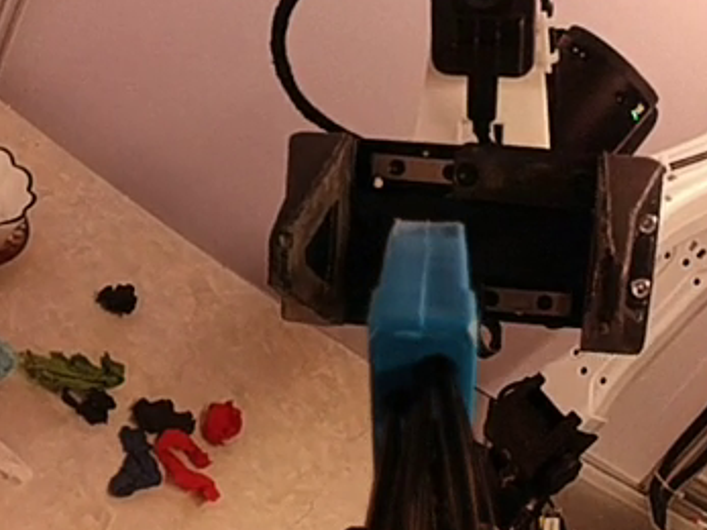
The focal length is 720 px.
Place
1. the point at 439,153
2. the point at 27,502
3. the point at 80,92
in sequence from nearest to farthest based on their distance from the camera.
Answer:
the point at 439,153, the point at 27,502, the point at 80,92

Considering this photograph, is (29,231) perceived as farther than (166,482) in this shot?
Yes

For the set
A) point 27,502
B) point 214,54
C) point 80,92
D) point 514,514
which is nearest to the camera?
point 27,502

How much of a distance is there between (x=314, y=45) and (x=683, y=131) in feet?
1.321

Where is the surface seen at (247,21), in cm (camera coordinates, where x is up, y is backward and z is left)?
(26.7, -76.1, 12.0)

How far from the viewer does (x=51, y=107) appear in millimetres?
864

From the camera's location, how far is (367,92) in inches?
29.59

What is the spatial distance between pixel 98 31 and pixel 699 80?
0.692 meters

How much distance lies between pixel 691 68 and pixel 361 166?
0.556 m

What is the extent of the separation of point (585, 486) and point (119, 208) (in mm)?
609

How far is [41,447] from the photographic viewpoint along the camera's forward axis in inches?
18.18

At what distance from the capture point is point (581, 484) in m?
0.775

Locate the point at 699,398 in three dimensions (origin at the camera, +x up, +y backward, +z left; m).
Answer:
(-0.165, -0.774, -0.404)

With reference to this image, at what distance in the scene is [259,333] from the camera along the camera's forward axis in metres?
0.721

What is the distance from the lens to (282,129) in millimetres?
792

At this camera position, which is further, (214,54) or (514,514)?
(214,54)

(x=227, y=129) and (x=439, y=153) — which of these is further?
(x=227, y=129)

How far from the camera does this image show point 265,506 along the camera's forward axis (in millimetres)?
533

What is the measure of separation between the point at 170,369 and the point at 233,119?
0.326 meters

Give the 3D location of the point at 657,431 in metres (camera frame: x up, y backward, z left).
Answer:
(-0.206, -0.801, -0.361)

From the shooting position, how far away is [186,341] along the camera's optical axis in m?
0.648

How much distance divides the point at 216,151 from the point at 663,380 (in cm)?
58.4

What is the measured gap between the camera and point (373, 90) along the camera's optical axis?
29.48 inches
